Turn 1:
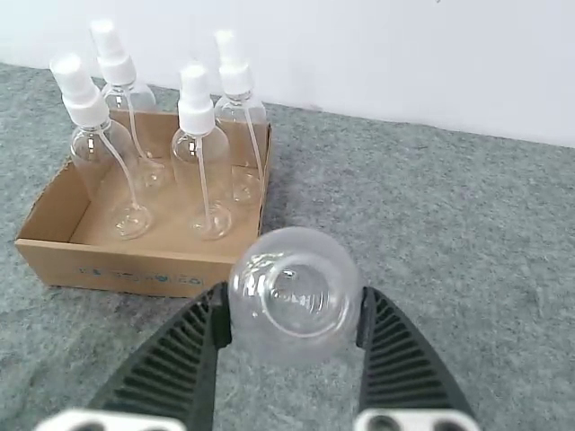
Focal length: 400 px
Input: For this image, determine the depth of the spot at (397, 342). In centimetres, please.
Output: About 10.1 centimeters
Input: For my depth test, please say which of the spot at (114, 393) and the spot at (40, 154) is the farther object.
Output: The spot at (40, 154)
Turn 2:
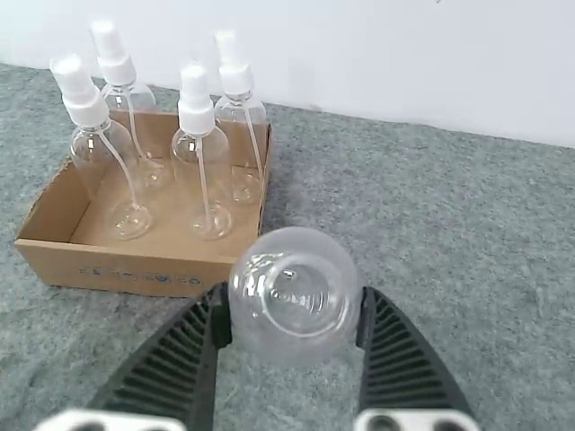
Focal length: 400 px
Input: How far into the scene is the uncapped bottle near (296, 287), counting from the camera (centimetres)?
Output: About 12.6 centimeters
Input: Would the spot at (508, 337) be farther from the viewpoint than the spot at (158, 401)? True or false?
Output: True
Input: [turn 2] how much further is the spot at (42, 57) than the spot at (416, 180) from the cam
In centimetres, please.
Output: About 8.6 centimeters
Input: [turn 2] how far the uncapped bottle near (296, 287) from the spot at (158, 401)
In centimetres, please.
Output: About 5.3 centimeters
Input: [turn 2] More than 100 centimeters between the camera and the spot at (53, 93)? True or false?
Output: False
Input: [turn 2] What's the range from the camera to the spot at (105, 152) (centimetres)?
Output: About 28.3 centimeters
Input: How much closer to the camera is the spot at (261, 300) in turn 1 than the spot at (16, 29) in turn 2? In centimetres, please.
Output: 33.7 centimeters
